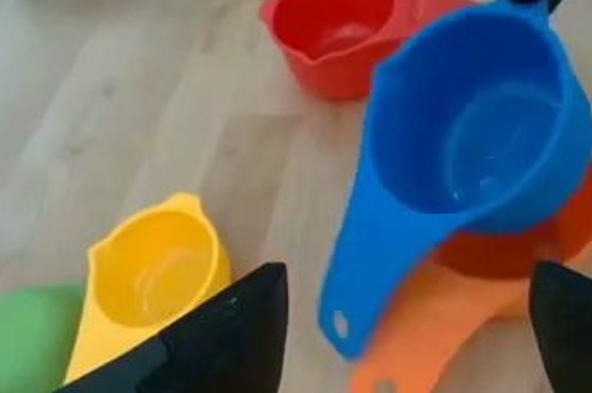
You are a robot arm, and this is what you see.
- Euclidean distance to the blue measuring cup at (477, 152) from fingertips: 0.111 m
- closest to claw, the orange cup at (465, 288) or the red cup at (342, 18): The orange cup
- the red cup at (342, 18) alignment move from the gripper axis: 0.022 m left / 0.042 m up
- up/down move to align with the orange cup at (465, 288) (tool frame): 0.048 m down
